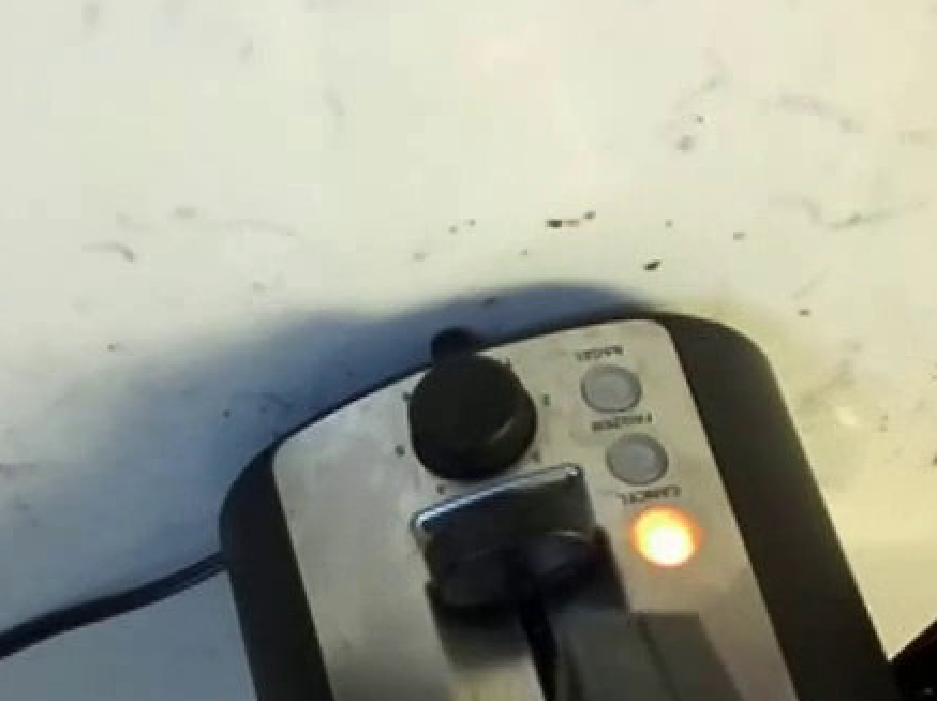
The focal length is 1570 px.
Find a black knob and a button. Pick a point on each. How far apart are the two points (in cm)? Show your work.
Black knob: pixel (474, 414), depth ≈ 33.1 cm
Button: pixel (637, 457), depth ≈ 33.3 cm
Difference in the image plane ≈ 3.6 cm
Depth difference = 33.3 − 33.1 = 0.2 cm
Straight-line distance = √(difference in the image plane² + depth difference²) = √(3.6² + 0.2²) = 3.6 cm
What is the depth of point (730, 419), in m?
0.34
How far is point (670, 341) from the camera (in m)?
0.35
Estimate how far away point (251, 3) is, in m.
0.30
